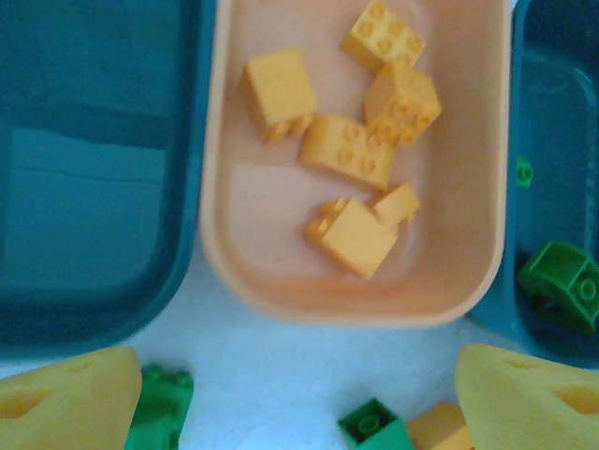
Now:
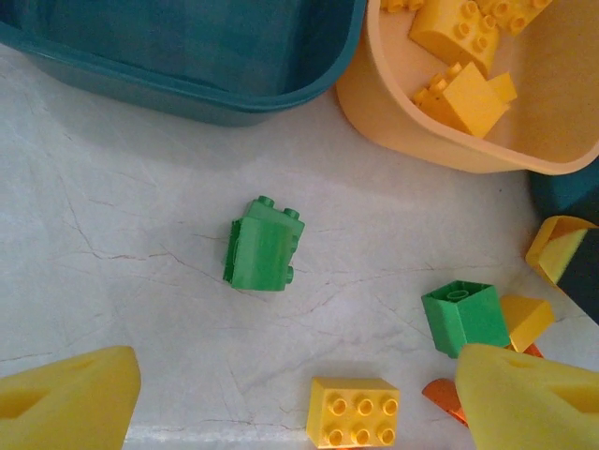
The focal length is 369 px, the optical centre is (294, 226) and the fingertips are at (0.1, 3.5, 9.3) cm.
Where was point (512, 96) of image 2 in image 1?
[414, 206]
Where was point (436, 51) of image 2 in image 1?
[327, 173]
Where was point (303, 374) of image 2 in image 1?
out of view
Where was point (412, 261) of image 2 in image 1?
[323, 389]
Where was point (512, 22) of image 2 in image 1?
[401, 139]
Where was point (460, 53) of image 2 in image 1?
[350, 177]
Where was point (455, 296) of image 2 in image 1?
[365, 428]
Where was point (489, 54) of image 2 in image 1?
[383, 171]
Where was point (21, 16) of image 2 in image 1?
out of view
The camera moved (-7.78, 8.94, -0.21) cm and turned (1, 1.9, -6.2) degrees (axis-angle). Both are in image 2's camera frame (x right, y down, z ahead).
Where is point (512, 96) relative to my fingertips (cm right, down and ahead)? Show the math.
Same point in image 1: (414, 206)
Lens distortion: small
Corrected for the turn = (414, 206) rotated by (-1, -1.9, 6.2) degrees = (402, 225)
Disparity in y = 225 - 96 = 129 px
Pixels from centre = 225 - 226 = -1 px
Depth = (focal length * move down - pixels from centre * move ahead) / disparity = (369 * 8.94 - (-1) * (-0.21)) / 129 = (3298.86 - 0.21) / 129 = 3298.65 / 129 = 25.6 cm
Right of the camera ≈ 15.4 cm
Down from the camera ≈ -9.1 cm
From the fingertips = (right, down, depth) - fingertips = (15.4, -9.1, 25.6) - (0.1, 3.5, 9.3) = (15.3, -12.6, 16.3) cm
Would closing now pinch that exact spot? no
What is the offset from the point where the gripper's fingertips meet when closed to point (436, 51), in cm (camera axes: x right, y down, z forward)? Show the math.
Same point in image 1: (327, 173)
Lens distortion: small
Corrected for the turn = (327, 173) rotated by (-1, -1.9, 6.2) degrees = (320, 183)
Disparity in y = 183 - 51 = 132 px
Pixels from centre = 183 - 226 = -43 px
Depth = (focal length * move down - pixels from centre * move ahead) / disparity = (369 * 8.94 - (-43) * (-0.21)) / 132 = (3298.86 - 9.03) / 132 = 3289.83 / 132 = 24.9 cm
Right of the camera ≈ 9.7 cm
Down from the camera ≈ -12.0 cm
From the fingertips = (right, down, depth) - fingertips = (9.7, -12.0, 24.9) - (0.1, 3.5, 9.3) = (9.6, -15.5, 15.6) cm
Would closing now pinch that exact spot? no
